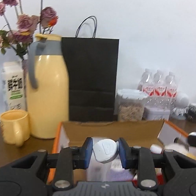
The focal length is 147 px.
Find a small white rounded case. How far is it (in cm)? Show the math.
Position in the image: (105, 149)
Edges: (105, 138), (106, 163)
Size in pixels = √((106 - 105)² + (163 - 138)²) = 25 px
Actual size ≈ 2.4 cm
Depth = focal length × actual size / size in pixels = 147 × 2.4 / 25 = 14.1 cm
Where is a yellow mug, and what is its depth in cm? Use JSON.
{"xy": [14, 127], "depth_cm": 33.1}
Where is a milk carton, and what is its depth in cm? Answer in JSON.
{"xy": [13, 85], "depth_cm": 44.2}
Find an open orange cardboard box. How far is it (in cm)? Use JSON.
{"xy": [112, 131], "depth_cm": 42.4}
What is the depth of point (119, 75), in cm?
65.6
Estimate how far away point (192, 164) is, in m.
0.076
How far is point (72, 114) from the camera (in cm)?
56.1
